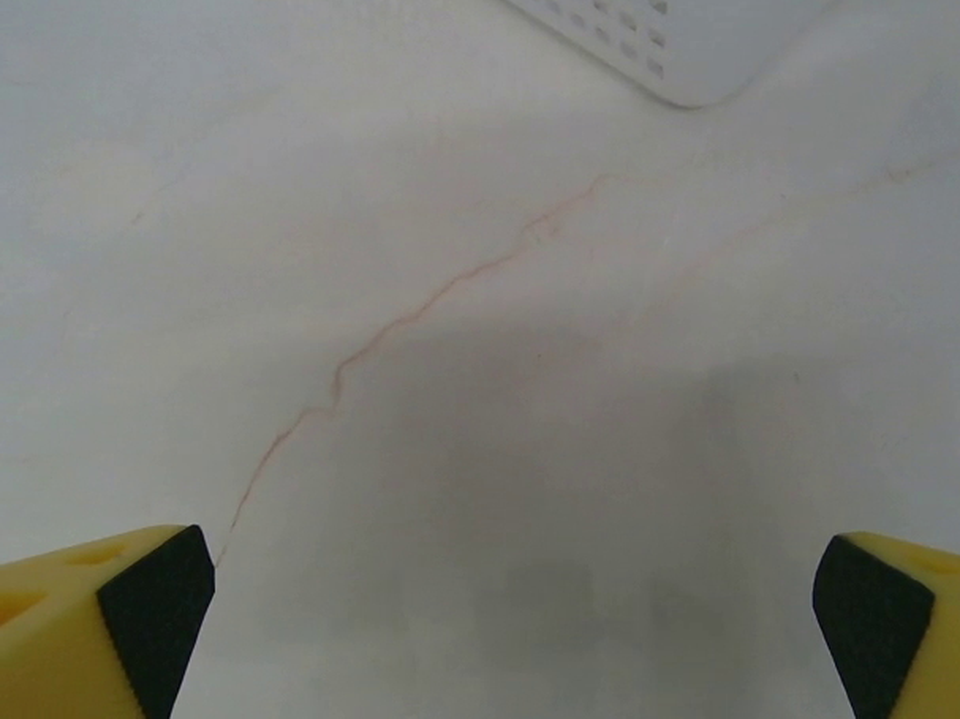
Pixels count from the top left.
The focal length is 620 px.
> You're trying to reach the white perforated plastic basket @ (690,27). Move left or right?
right
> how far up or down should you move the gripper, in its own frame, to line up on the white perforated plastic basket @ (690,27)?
2.9 inches up
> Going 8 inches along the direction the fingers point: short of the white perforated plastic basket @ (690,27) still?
no
